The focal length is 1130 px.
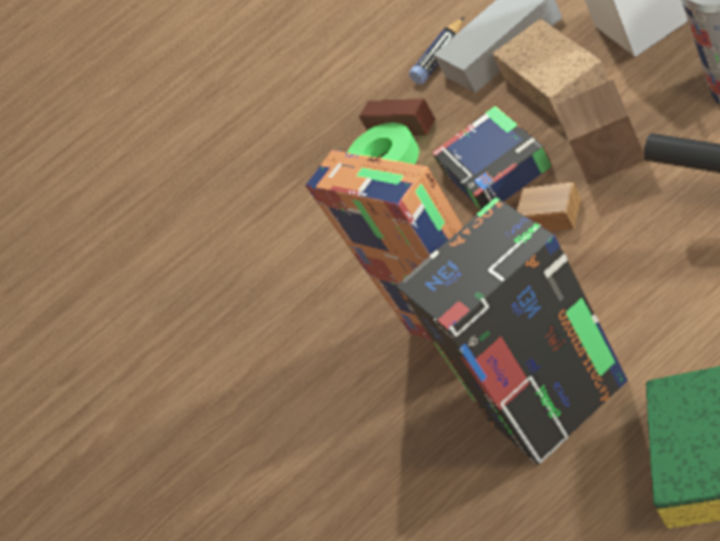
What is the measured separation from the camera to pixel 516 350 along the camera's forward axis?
2.370ft

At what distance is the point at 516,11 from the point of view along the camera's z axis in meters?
1.109

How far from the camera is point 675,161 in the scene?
830 mm

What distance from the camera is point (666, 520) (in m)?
0.698

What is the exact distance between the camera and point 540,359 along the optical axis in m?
0.738

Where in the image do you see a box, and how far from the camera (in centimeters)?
[549,66], 102.4 centimeters

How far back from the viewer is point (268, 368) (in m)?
0.985

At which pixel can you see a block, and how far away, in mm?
(400,114), 1088 mm

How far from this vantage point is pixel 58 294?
1.212 metres
